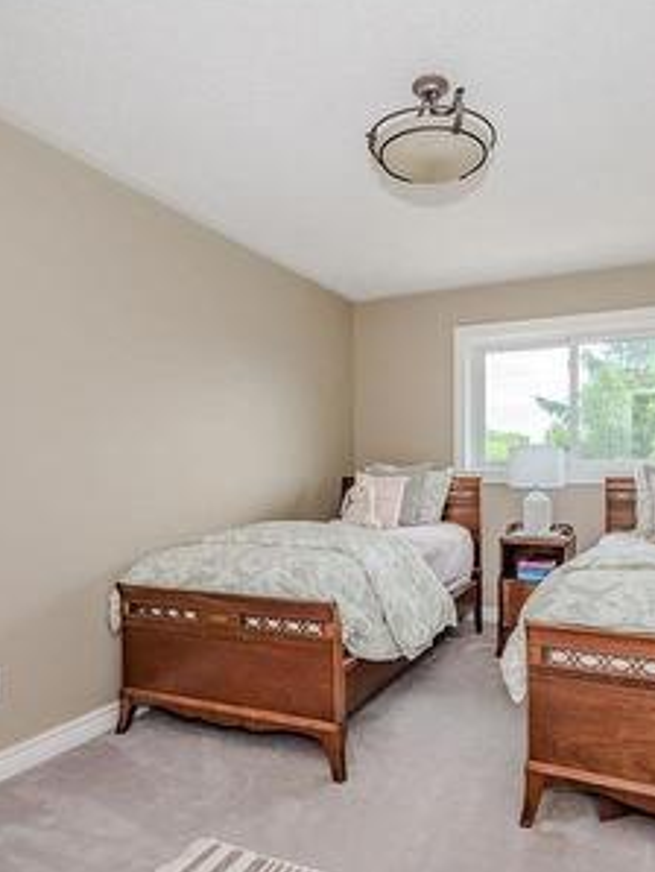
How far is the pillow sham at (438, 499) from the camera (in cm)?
405.5
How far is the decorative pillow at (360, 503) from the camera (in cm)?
386.5
